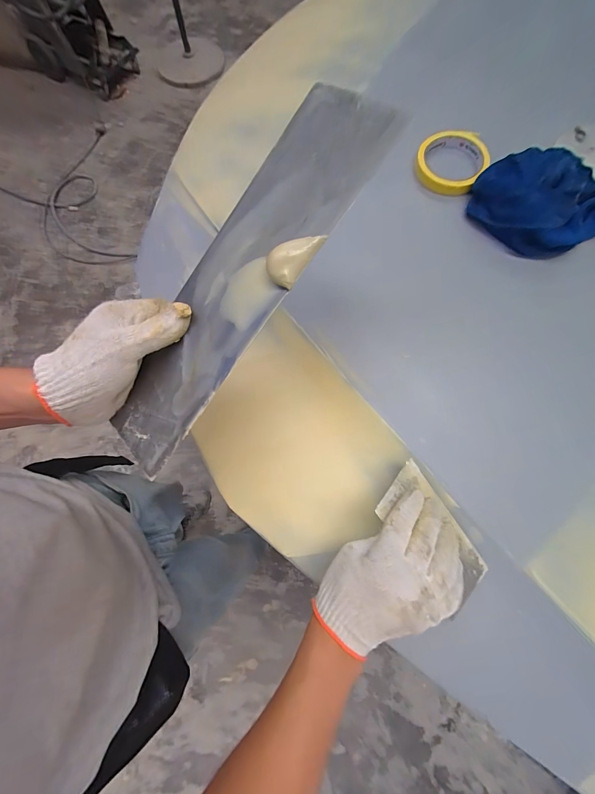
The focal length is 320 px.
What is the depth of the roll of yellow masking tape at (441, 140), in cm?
45.0
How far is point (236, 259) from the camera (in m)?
0.26
